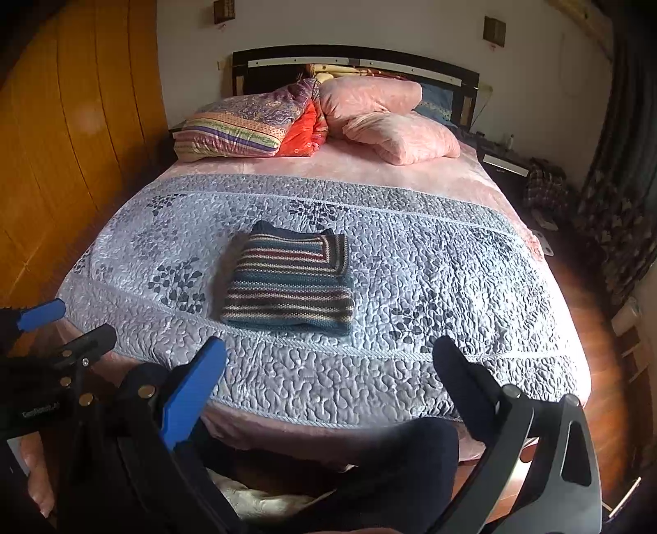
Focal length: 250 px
Operator: Which is farther away in this picture, the point at x=503, y=128 or the point at x=380, y=425?
Robot: That would be the point at x=503, y=128.
Operator: Which is farther away in this picture, the point at x=417, y=381 or the point at x=155, y=250?
Robot: That would be the point at x=155, y=250.
Operator: Which is farther away in this picture, the point at x=410, y=419 or the point at x=125, y=272?
Robot: That would be the point at x=125, y=272.
